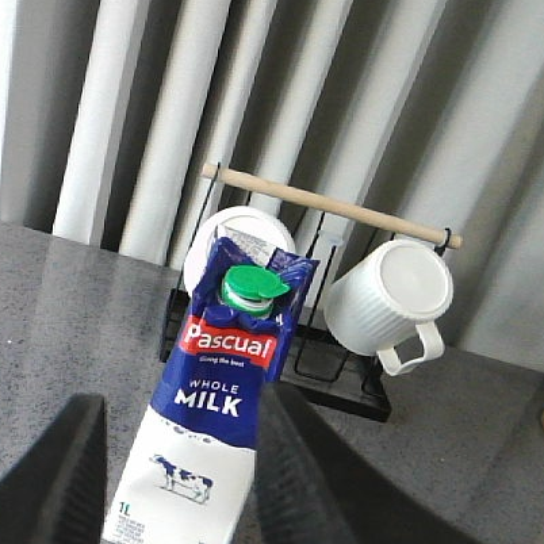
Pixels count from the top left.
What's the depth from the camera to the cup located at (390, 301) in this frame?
Roughly 55.6 cm.
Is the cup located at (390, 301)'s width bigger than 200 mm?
no
